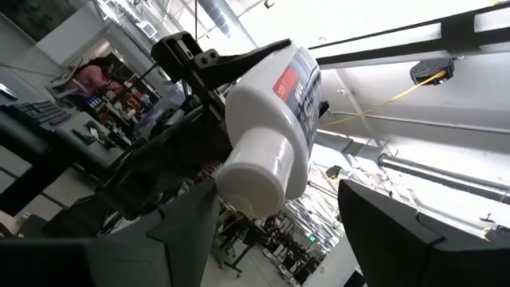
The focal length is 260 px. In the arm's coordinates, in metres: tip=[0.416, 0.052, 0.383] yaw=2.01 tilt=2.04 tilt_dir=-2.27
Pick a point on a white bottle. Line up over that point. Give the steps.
White bottle: at (275, 136)
Where the gripper would land: (280, 188)
Offset right in the image ≈ -0.016 m
Offset up in the image ≈ -0.004 m
Image right, in the arm's axes = (cos(yaw), sin(yaw)) = (cos(2.01), sin(2.01)) = (-0.425, 0.905)
Image up, in the arm's axes = (-sin(yaw), cos(yaw)) = (-0.905, -0.425)
Move = offset right · image right + offset up · image up = -0.016 · (-0.425, 0.905) + (-0.004) · (-0.905, -0.425) = (0.010, -0.013) m
Target = tip + move = (0.416, 0.052) + (0.010, -0.013) = (0.426, 0.039) m
Length of the move = √(0.010² + (-0.013)²) = 0.016 m
Already lined up (within 0.02 m)? 0.016 < 0.02, so yes
